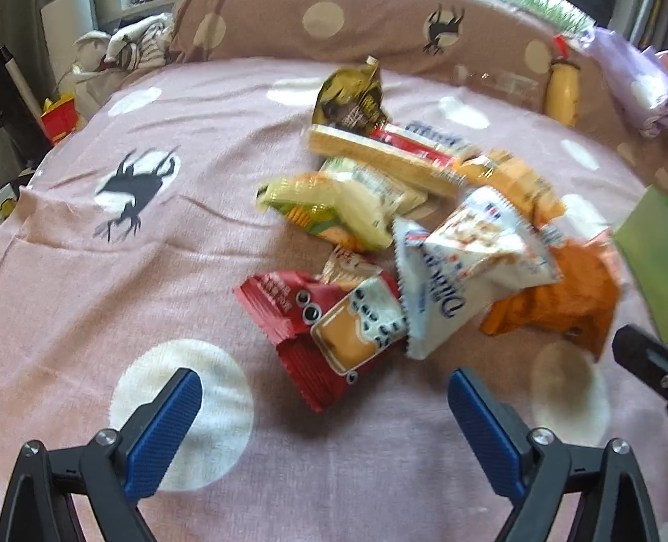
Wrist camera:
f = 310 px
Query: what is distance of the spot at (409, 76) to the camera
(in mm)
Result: Roughly 383 millimeters.
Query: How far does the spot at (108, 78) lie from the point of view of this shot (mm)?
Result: It's roughly 355 millimeters from the lens.
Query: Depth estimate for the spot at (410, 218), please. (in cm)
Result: Roughly 20.2 centimeters.
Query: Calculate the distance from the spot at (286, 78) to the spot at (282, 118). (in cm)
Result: It's about 11.9 centimeters.
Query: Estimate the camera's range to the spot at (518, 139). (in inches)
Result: Around 12.2 inches.
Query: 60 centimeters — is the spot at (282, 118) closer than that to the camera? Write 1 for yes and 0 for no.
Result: 1
